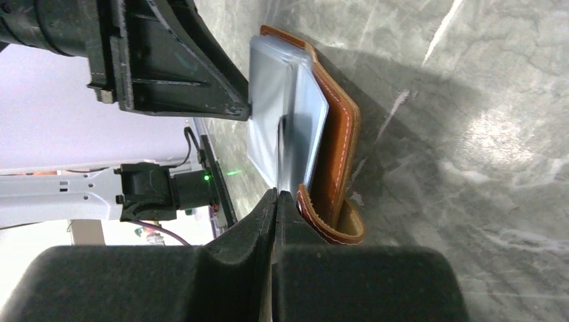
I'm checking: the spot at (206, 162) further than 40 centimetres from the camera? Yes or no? yes
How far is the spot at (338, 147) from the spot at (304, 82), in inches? 1.8 inches
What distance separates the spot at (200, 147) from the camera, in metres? 0.548 metres
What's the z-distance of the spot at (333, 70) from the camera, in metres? 0.156 metres
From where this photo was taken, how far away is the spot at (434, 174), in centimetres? 10.8 centimetres
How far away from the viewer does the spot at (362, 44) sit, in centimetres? 13.3 centimetres
